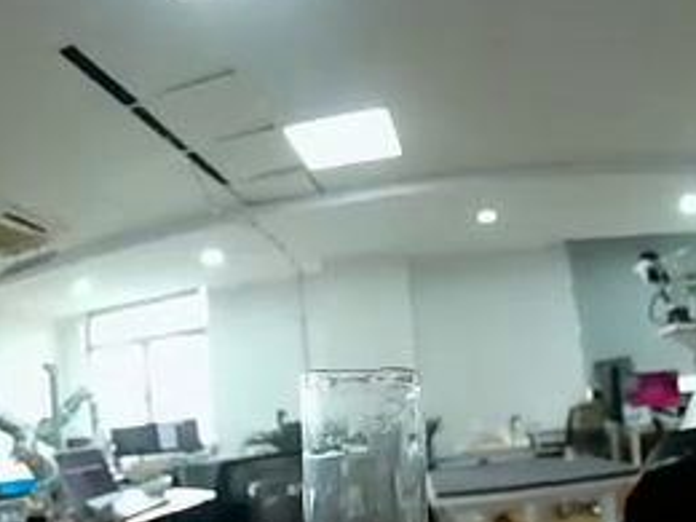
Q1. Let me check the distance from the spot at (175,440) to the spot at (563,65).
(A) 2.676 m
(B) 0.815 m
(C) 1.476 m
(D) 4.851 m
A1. D

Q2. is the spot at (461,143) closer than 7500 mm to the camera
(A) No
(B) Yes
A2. B

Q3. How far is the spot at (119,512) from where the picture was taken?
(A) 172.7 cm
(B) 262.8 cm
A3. A

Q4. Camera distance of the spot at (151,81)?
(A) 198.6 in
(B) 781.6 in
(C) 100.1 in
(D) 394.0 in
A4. C

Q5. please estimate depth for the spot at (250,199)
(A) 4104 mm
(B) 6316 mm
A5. A

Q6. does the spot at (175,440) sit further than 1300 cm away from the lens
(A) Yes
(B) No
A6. B

